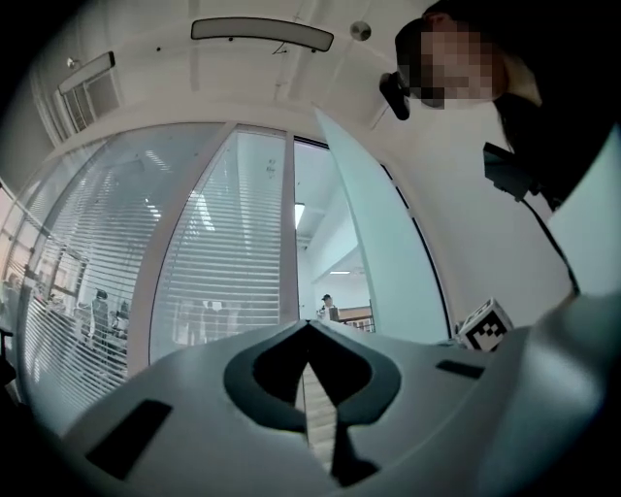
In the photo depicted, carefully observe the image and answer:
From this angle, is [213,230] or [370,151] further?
[370,151]

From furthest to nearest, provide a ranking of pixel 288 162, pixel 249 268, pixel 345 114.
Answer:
pixel 345 114, pixel 288 162, pixel 249 268

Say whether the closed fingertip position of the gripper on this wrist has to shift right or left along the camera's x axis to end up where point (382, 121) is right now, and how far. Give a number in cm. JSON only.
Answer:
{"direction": "right", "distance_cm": 105.1}

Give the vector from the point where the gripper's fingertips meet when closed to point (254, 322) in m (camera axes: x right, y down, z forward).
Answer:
(-0.172, 0.162, 0.272)

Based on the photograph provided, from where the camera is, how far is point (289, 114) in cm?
115.9

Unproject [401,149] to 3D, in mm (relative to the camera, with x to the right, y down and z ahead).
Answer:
(1048, -1164, 1358)

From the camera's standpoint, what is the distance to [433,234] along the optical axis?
37.03 inches

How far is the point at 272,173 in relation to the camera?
0.674 metres

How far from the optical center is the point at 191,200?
1.563 ft

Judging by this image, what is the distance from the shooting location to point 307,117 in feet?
4.010

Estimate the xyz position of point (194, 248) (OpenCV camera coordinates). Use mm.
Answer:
(-390, -1, 413)

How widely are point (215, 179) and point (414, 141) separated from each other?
1.882m

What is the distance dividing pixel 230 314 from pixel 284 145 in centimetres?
99.0

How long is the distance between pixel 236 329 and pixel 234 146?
0.930 meters

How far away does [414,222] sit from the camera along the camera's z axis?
3.094ft

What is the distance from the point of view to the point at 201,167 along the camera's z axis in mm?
556

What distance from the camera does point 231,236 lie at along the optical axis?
474 millimetres

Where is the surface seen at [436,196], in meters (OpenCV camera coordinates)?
(1.076, -0.449, 1.000)

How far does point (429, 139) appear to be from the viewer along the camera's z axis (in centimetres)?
102.1

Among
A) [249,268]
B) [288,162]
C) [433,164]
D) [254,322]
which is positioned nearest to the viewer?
[254,322]

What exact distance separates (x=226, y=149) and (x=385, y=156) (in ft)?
5.099

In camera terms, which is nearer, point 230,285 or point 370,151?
point 230,285

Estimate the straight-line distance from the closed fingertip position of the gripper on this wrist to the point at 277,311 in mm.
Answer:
352

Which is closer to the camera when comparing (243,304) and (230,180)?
(243,304)

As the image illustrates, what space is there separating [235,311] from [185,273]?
20.0 centimetres

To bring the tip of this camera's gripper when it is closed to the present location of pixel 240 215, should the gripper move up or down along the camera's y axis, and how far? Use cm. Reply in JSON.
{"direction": "up", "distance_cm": 17.7}

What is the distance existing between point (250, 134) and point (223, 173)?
1.548ft
